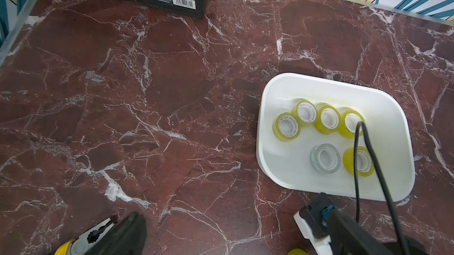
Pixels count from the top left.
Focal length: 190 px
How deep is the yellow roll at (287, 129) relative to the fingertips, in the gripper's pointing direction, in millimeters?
228 mm.
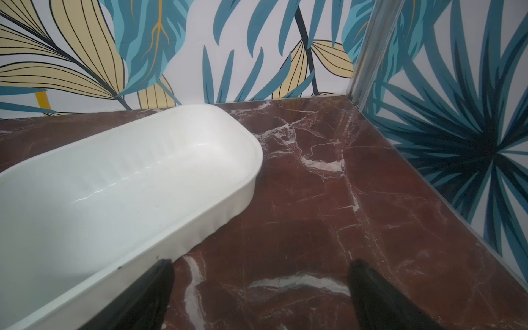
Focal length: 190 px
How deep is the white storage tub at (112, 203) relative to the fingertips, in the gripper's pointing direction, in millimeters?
124 mm.
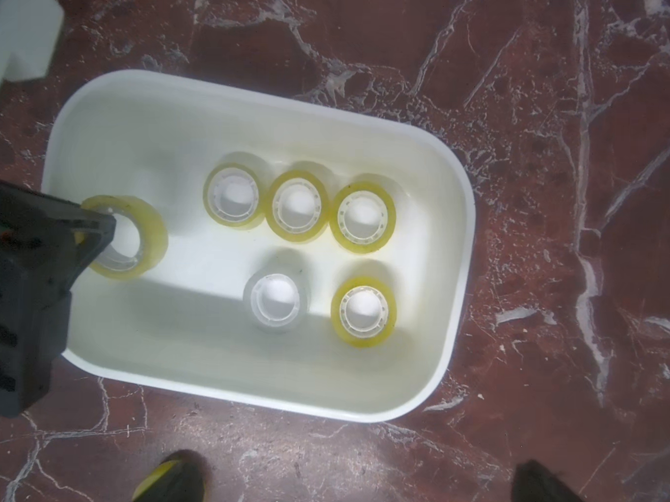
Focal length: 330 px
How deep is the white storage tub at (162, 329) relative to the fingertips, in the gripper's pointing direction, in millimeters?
142 mm.
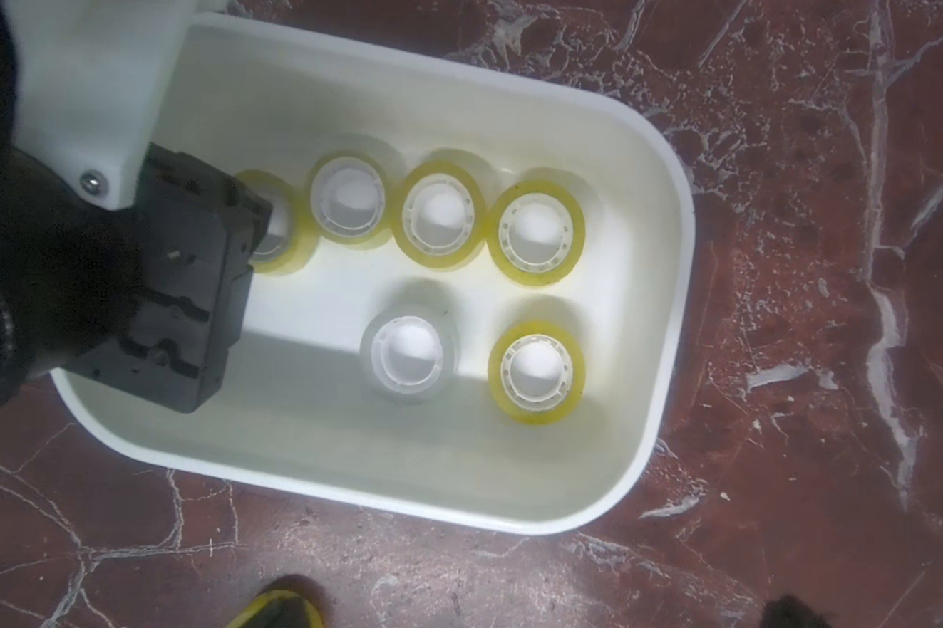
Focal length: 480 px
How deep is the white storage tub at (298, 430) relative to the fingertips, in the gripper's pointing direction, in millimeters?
128 mm.
